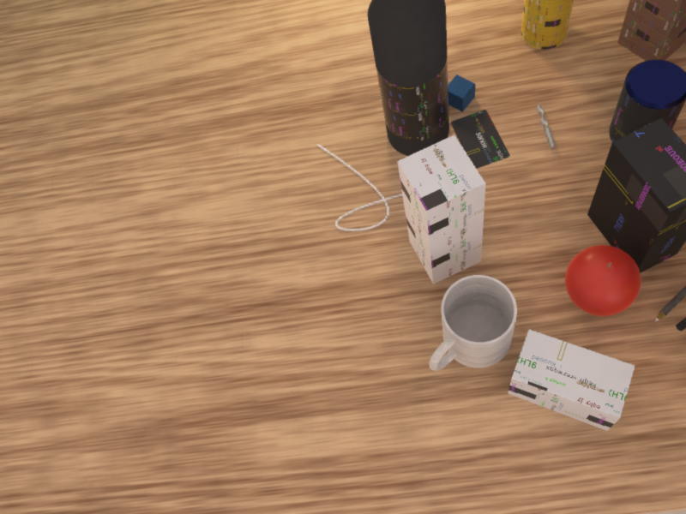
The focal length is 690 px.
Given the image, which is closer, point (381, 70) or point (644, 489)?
point (644, 489)

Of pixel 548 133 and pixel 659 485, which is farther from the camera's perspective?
pixel 548 133

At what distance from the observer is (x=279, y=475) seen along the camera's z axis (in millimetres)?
810

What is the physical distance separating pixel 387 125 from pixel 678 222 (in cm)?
38.9

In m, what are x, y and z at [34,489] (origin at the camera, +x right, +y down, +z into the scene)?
(-0.379, 0.287, 0.849)

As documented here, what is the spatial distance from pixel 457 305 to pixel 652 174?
263mm

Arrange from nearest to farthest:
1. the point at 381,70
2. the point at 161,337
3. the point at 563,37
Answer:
1. the point at 381,70
2. the point at 161,337
3. the point at 563,37

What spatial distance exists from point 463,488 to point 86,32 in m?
0.945

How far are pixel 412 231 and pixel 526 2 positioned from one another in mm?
374

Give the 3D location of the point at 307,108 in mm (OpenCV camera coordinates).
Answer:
(-53, -222, 1030)

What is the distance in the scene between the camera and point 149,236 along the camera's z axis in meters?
0.978

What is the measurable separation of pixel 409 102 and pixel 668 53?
0.393 meters

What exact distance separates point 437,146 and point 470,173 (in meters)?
0.048

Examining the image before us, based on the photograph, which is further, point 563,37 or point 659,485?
point 563,37

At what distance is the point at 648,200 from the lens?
2.383 ft

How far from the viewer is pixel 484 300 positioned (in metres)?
0.838

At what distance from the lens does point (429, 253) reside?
80.4 centimetres

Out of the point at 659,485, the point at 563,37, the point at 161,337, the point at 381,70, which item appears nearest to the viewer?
the point at 659,485

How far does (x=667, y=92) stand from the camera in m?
0.819

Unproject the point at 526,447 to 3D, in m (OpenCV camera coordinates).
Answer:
(0.208, 0.216, 0.781)

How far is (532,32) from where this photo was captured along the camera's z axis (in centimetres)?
98.1

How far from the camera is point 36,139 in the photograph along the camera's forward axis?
1.087 meters

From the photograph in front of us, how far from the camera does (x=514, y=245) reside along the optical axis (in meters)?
0.886
